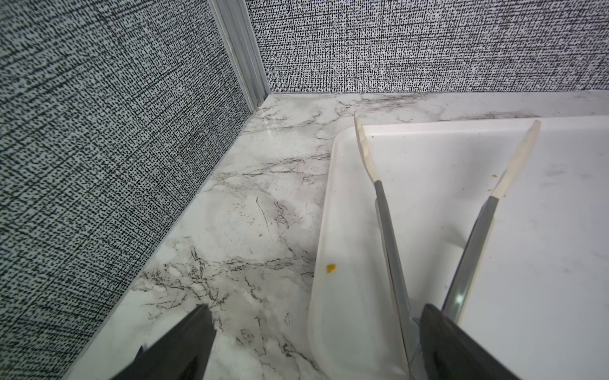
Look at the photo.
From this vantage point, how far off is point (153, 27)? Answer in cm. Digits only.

27.7

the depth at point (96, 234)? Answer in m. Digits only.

0.237

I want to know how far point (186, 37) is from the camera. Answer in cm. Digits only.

31.9

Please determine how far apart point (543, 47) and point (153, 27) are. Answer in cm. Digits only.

54.9

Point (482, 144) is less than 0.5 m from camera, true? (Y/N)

Y

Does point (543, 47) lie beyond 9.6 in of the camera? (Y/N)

Y

